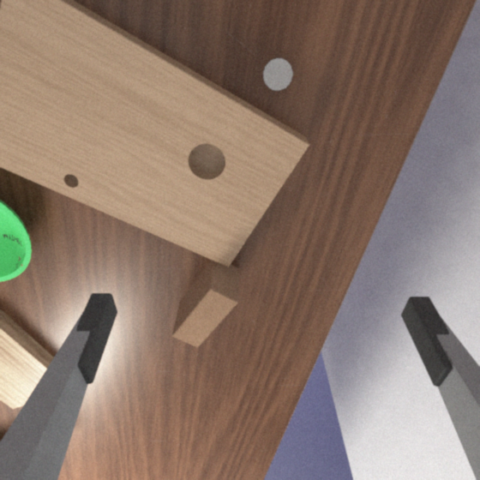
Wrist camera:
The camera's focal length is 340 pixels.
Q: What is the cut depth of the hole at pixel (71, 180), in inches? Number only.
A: 0.3
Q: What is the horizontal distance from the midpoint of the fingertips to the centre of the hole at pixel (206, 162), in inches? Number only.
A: 1.3
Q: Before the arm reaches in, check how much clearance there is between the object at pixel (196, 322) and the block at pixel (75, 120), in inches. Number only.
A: 0.3
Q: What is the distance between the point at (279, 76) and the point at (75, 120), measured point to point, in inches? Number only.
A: 5.6
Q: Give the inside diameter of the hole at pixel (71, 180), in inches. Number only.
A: 0.4
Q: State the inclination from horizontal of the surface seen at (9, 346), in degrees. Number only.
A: 0
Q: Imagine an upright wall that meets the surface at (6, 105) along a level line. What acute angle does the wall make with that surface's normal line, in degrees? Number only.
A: 0
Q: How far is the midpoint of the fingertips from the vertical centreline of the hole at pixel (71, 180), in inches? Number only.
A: 5.3
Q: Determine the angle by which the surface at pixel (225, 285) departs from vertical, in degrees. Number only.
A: 0
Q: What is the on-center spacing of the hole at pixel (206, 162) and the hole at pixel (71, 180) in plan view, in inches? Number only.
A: 4.1
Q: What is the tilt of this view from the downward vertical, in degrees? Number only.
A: 32
